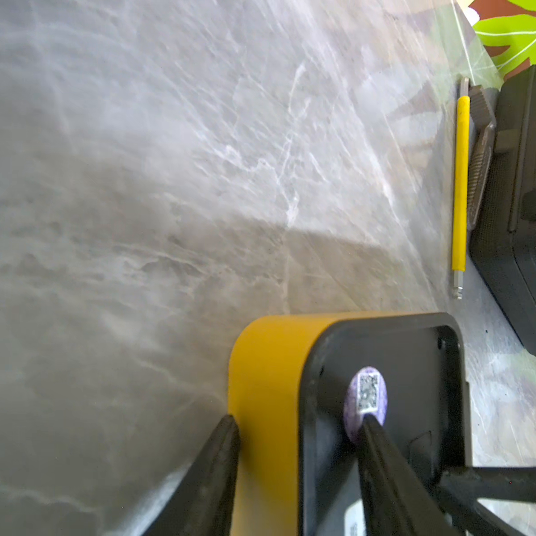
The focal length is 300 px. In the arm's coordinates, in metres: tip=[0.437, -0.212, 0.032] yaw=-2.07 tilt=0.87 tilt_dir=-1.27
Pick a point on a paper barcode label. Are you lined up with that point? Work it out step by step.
Paper barcode label: at (356, 520)
Going straight down, the gripper lands at: (296, 435)
Error right in the image ~ 0.012 m
Error up in the image ~ -0.023 m
Image right, in the arm's axes = (cos(yaw), sin(yaw)) = (cos(-2.07), sin(-2.07)) = (-0.479, -0.878)
Image up, in the arm's axes = (-sin(yaw), cos(yaw)) = (0.878, -0.479)
Move = error right * image right + error up * image up = 0.012 * (-0.479, -0.878) + (-0.023) * (0.878, -0.479) = (-0.026, 0.000) m
Target = tip + move = (0.437, -0.212) + (-0.026, 0.000) = (0.411, -0.212) m
Distance to move = sqrt((-0.026)**2 + 0.000**2) = 0.026 m
Lined up (within 0.02 m)? 0.026 >= 0.02, so no
